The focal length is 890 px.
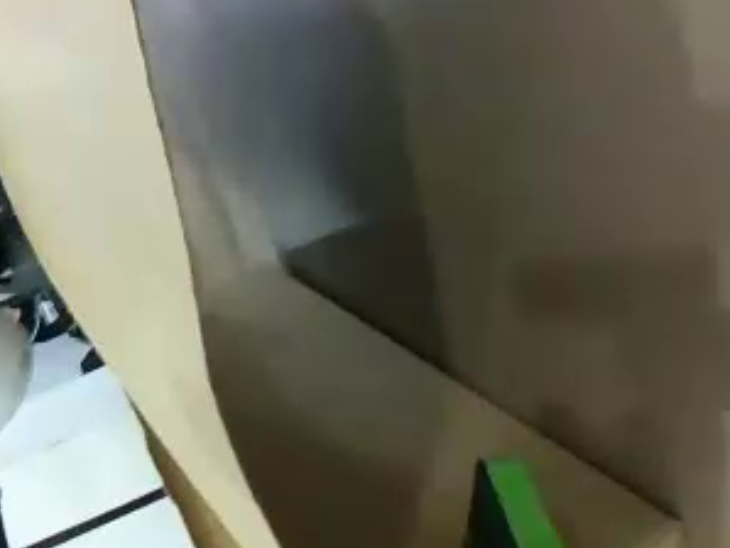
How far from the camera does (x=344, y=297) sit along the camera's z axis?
13.15 inches

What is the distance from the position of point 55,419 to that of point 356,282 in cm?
176.6

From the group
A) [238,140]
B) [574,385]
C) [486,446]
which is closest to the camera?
[574,385]

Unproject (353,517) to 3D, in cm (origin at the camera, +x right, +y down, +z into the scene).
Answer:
(-0.2, 6.2, 22.1)

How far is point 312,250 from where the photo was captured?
34.8cm

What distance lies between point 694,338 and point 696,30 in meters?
0.06

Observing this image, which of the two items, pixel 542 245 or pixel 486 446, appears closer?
pixel 542 245

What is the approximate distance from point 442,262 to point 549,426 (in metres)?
0.06

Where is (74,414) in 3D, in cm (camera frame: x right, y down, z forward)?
(-64.9, 32.5, 191.7)

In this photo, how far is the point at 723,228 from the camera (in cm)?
14.7

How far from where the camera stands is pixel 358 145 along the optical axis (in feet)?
0.87

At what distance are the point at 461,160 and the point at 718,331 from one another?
8.2 centimetres

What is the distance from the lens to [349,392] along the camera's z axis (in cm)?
27.7

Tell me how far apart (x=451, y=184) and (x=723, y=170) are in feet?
0.31

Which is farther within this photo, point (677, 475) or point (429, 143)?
point (429, 143)

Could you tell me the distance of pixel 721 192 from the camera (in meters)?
0.14

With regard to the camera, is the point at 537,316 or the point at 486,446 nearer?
the point at 537,316

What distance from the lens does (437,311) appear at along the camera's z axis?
269mm

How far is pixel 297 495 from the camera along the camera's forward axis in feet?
0.77

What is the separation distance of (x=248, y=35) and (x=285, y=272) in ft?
0.38

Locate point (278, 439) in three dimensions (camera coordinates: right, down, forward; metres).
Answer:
(-0.025, 0.049, 0.261)

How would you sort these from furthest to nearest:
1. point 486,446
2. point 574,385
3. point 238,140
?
1. point 238,140
2. point 486,446
3. point 574,385

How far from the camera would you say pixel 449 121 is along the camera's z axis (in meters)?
0.21
